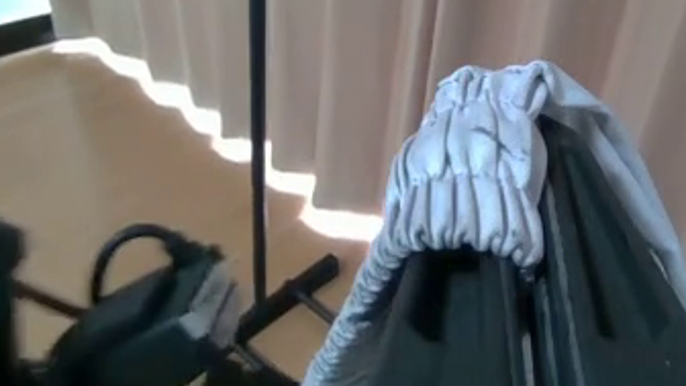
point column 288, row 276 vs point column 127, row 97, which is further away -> point column 127, row 97
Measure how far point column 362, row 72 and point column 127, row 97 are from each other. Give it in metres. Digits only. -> 0.74
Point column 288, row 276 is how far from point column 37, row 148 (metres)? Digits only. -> 0.65
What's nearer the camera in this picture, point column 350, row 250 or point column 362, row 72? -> point column 362, row 72
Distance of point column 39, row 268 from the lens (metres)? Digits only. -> 1.30
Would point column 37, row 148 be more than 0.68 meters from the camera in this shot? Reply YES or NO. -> YES.
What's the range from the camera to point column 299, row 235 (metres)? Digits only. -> 1.35
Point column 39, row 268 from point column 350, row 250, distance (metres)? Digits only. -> 0.55
